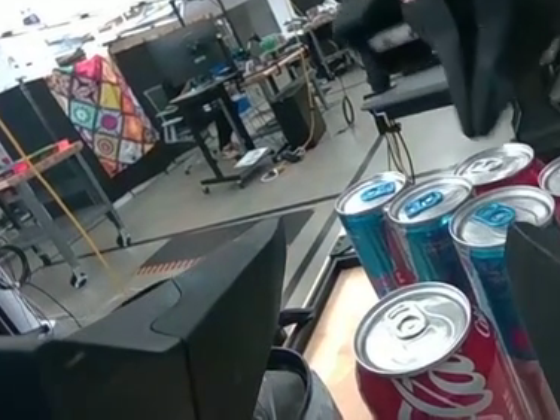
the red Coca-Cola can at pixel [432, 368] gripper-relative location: Right by 0.8 inches / down by 3.3 inches / forward by 1.9 inches
